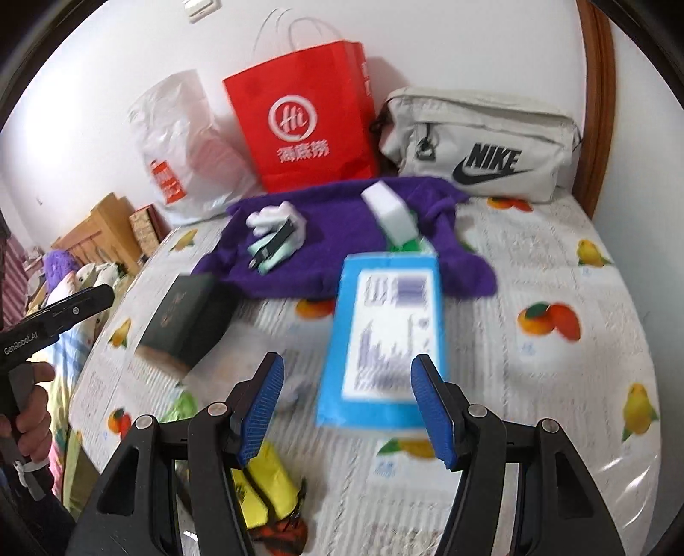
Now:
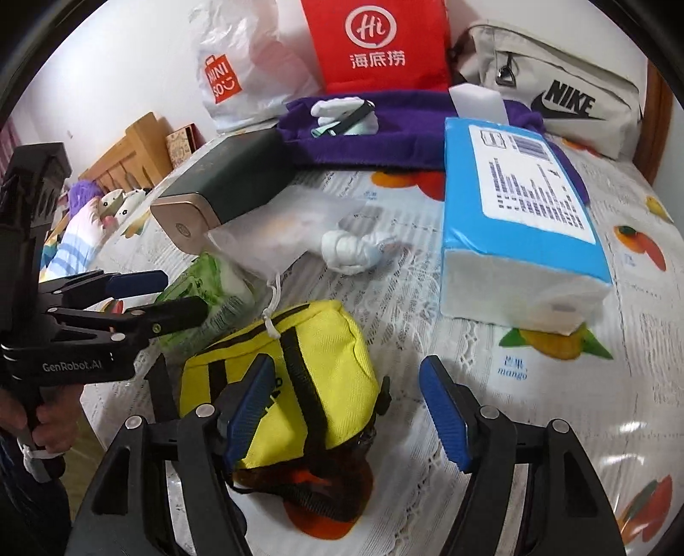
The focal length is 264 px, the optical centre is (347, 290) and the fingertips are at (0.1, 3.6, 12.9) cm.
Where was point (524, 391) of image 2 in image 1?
[391, 484]
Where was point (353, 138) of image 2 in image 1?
[275, 279]
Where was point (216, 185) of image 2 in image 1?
[181, 343]
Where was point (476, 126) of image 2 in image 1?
[367, 271]
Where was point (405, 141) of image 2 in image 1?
[316, 279]
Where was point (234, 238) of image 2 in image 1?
[202, 382]
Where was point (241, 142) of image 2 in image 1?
[190, 290]
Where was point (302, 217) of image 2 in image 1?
[245, 360]
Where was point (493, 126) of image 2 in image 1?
[385, 264]
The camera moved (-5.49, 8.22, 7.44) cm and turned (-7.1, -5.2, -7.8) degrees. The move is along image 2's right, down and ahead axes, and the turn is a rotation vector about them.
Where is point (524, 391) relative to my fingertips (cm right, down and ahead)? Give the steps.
Match in image 1: (391, 484)
Lens distortion: too large to triangulate
Depth by eye ≈ 10.3 cm
Right of the camera ≈ 8.8 cm
Down from the camera ≈ 5.0 cm
Offset = (right, down, depth) − fingertips = (8.8, 5.0, 10.3) − (0.1, 3.6, 12.9) = (8.7, 1.4, -2.6) cm
Is that point where the fingertips would close? no
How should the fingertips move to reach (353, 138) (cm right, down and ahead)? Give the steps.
Match in image 1: (275, 279)
Lens distortion: too large to triangulate
Depth by eye ≈ 21.2 cm
Right of the camera ≈ 0.5 cm
Down from the camera ≈ -13.9 cm
Offset = (right, down, depth) − fingertips = (0.5, -13.9, 21.2) − (0.1, 3.6, 12.9) = (0.4, -17.5, 8.3) cm
Is that point where the fingertips would close? no
